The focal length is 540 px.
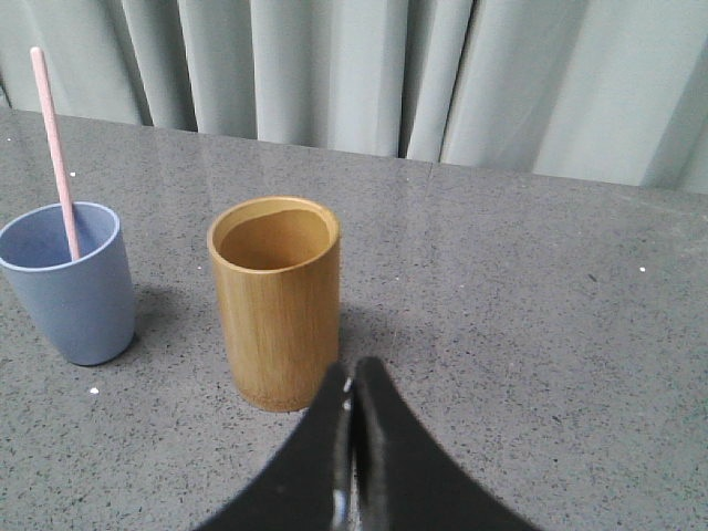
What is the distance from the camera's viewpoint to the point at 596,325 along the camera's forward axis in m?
0.46

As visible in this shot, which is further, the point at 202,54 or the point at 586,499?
the point at 202,54

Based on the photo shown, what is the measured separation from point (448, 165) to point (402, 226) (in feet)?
0.48

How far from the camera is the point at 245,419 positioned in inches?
14.81

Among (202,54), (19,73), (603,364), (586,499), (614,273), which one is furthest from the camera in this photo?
(19,73)

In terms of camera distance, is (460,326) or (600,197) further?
(600,197)

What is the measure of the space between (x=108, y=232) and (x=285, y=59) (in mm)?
354

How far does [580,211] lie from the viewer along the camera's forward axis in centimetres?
59.6

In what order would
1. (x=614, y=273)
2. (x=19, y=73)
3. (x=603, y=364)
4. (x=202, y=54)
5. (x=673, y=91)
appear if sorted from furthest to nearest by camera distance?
1. (x=19, y=73)
2. (x=202, y=54)
3. (x=673, y=91)
4. (x=614, y=273)
5. (x=603, y=364)

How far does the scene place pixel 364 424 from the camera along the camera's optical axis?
0.287ft

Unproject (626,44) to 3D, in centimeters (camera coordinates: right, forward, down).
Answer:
(29.0, 57.7, -21.8)

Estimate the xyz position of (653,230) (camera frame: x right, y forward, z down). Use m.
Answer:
(0.315, 0.571, -0.023)

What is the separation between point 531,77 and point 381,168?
0.20 m

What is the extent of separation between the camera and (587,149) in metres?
0.66

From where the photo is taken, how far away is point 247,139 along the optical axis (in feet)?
2.34

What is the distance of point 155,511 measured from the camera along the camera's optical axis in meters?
0.33

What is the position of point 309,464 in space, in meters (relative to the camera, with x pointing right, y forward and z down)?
(-0.006, 0.075, 0.029)

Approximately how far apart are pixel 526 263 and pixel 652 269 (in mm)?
117

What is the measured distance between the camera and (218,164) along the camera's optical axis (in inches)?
25.96

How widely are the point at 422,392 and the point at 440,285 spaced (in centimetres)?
12.3

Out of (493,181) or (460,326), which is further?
(493,181)

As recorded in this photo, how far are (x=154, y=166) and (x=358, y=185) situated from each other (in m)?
0.24

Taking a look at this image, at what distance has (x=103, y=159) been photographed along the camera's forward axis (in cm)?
66.0
